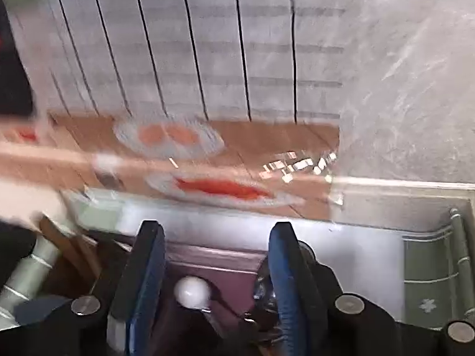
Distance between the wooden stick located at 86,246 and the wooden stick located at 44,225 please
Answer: ~35 mm.
